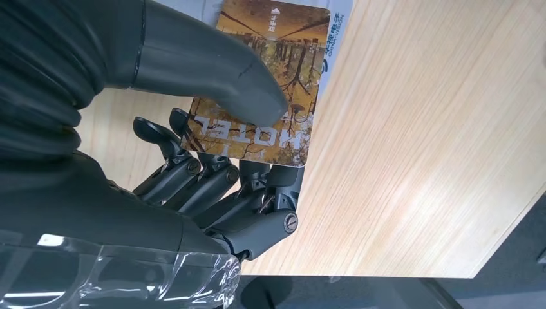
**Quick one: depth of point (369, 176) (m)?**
around 0.305 metres

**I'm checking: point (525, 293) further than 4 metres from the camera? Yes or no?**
no

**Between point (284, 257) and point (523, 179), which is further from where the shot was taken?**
point (523, 179)

